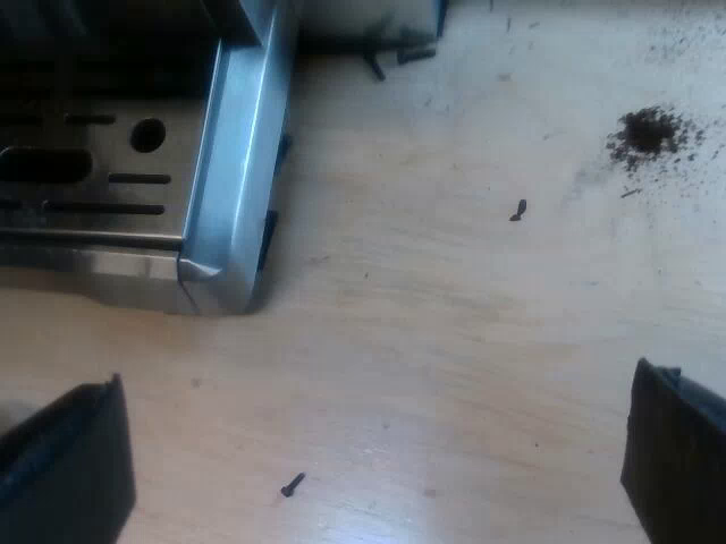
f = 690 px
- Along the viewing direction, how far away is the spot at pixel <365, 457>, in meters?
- 0.351 m
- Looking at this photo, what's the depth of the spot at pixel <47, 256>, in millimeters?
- 351 mm
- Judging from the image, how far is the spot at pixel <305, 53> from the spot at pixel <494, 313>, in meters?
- 0.200 m
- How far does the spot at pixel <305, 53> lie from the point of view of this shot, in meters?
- 0.427 m
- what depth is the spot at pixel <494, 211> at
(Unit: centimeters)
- 37.6 cm
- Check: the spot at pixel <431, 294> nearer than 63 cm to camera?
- Yes
